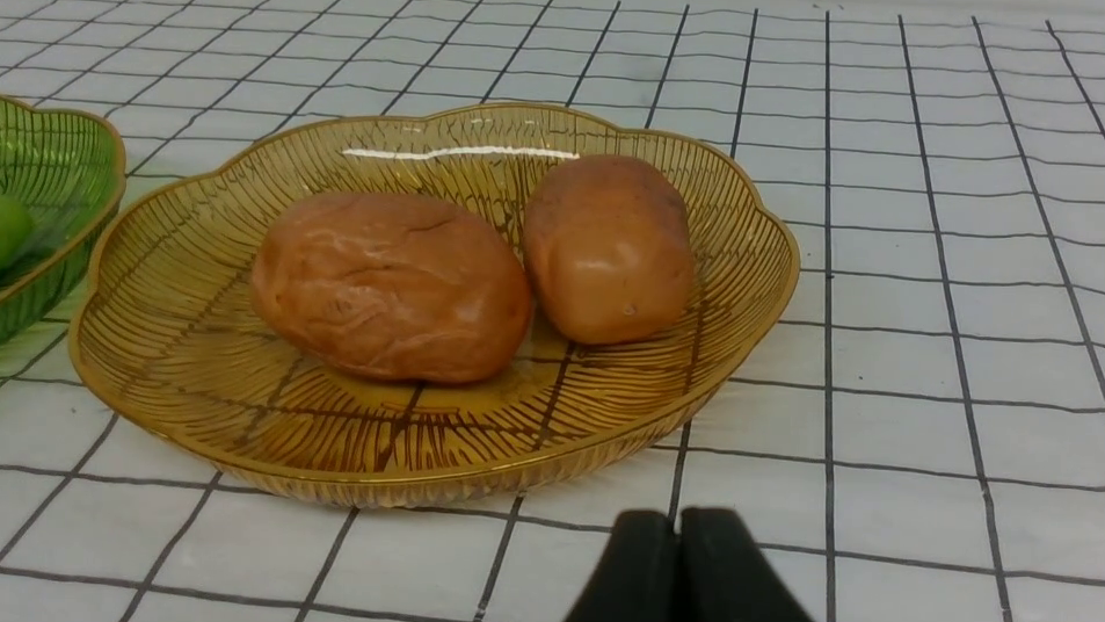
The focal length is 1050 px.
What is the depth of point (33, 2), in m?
0.711
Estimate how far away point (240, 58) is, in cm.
63.1
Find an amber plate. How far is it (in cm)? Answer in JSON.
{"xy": [335, 439], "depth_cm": 35.1}
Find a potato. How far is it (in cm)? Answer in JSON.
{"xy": [392, 291], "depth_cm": 33.5}
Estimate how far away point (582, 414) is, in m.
0.359
